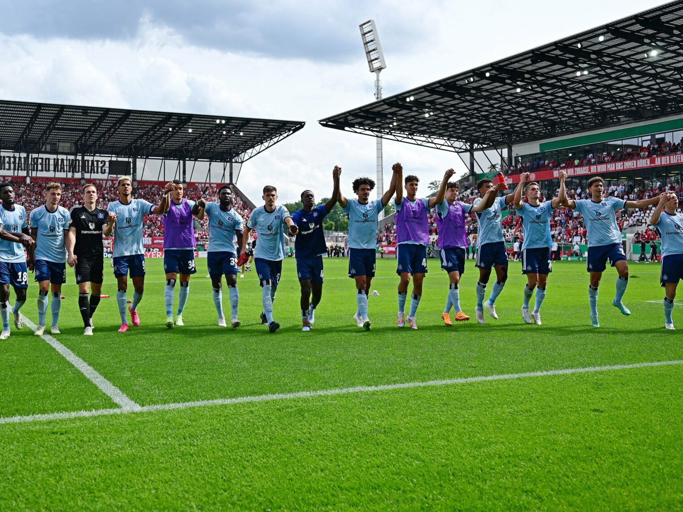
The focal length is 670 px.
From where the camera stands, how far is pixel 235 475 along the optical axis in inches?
138

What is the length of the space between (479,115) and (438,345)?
46.9 meters

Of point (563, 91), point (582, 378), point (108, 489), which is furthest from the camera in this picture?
point (563, 91)

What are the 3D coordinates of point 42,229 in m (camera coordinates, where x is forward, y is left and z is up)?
(9.13, 4.23, 0.36)

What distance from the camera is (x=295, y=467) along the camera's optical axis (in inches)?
144

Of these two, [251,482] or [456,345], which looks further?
[456,345]

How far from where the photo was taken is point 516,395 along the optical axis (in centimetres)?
545

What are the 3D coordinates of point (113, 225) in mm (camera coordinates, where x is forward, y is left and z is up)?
(9021, 3161, 421)

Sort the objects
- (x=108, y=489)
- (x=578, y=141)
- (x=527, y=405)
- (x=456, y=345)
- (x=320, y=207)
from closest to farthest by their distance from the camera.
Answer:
(x=108, y=489) < (x=527, y=405) < (x=456, y=345) < (x=320, y=207) < (x=578, y=141)

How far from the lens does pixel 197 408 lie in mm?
4871

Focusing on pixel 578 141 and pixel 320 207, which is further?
pixel 578 141

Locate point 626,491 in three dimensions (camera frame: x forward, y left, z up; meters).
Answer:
(3.49, -1.37, -1.14)

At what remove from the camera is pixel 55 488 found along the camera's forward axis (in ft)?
10.7

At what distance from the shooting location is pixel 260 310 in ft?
41.6

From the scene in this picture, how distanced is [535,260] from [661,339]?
8.19ft

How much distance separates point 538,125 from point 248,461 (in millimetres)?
56532

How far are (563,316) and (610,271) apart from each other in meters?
17.9

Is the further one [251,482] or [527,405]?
[527,405]

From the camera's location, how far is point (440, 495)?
3.36 metres

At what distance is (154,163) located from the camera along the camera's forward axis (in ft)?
210

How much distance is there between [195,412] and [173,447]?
0.80 metres

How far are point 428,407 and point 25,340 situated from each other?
5.68 metres

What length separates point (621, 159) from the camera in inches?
2060
